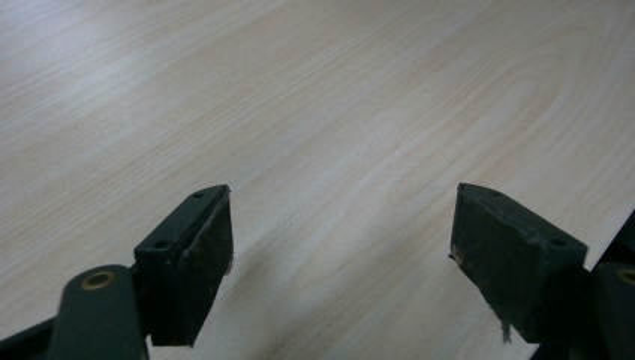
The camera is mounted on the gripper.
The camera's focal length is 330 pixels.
Input: Estimate how far from the lens the spot at pixel (562,200) is. Measure in mm. Format: JSON
Output: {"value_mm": 129}
Input: Along the viewing direction, how far away is the spot at pixel (414,71)? Measure in mm. Format: JSON
Output: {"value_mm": 161}
Input: Compare the depth of the spot at pixel (388,248) and the spot at pixel (466,132); which is closer to the camera? Format: JSON
Output: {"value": "spot at pixel (388,248)"}
Input: How far is the spot at pixel (334,261) from me, looking through this camera? Measure in mm. Format: JSON
Output: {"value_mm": 117}
